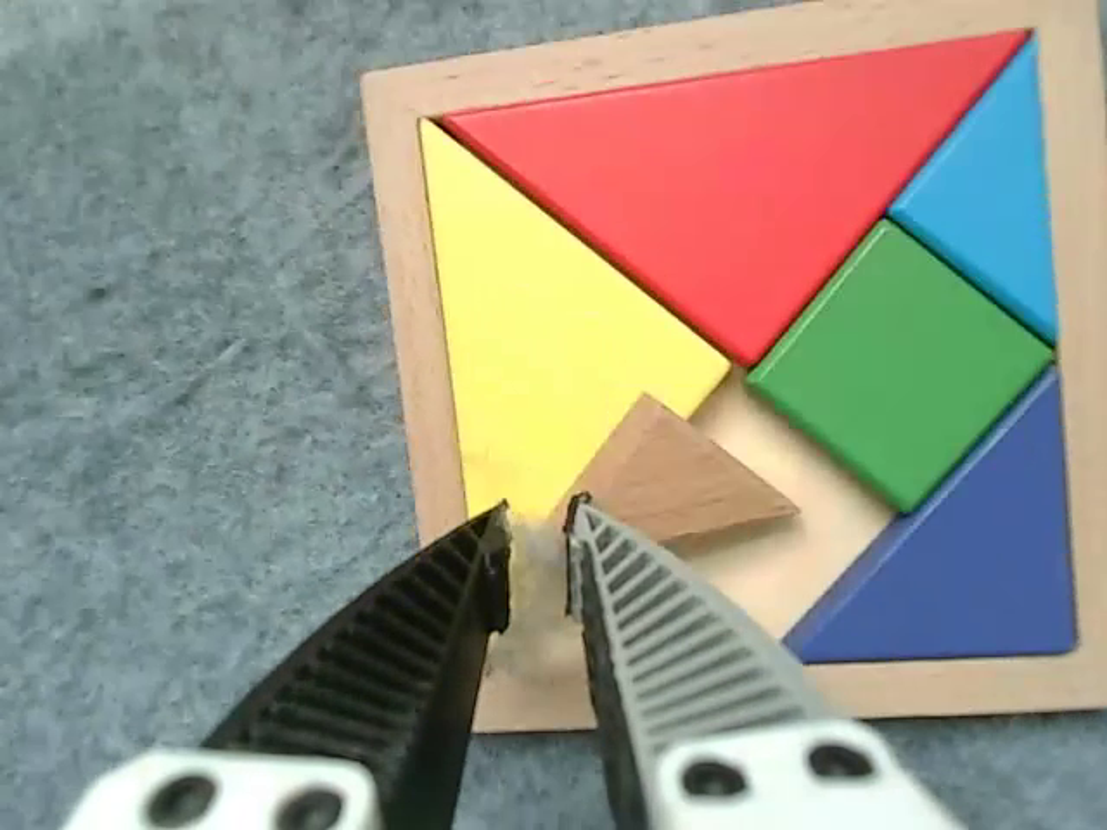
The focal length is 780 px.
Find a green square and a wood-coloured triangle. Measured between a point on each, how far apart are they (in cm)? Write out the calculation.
Green square: pixel (898, 353), depth ~ 12.7 cm
Wood-coloured triangle: pixel (675, 486), depth ~ 13.3 cm
Gap across the image ~ 4.2 cm
Depth gap = 13.3 - 12.7 = 0.6 cm
Straight-line distance = sqrt(gap across the image**2 + depth gap**2) = sqrt(4.2**2 + 0.6**2) = 4.2 cm
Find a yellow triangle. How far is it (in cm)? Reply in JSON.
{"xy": [538, 346], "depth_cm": 13.7}
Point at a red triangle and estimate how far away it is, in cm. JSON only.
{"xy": [725, 173], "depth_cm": 12.9}
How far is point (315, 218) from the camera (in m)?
0.148
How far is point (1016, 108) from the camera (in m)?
0.123
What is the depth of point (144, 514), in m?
0.157
